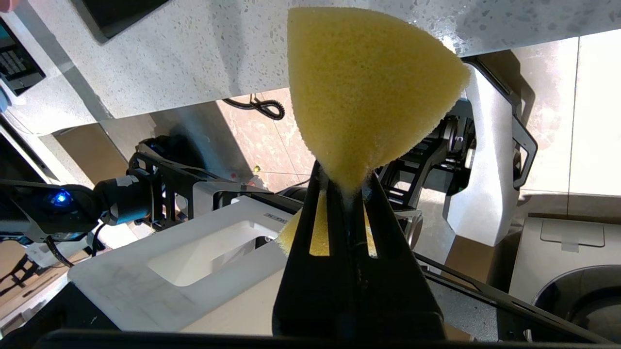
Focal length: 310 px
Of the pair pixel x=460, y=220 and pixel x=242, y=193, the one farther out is pixel x=460, y=220.
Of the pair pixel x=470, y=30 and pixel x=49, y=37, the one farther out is pixel x=49, y=37.
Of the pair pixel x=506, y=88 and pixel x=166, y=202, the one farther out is pixel x=506, y=88.
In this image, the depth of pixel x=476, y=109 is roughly 77.3 centimetres.
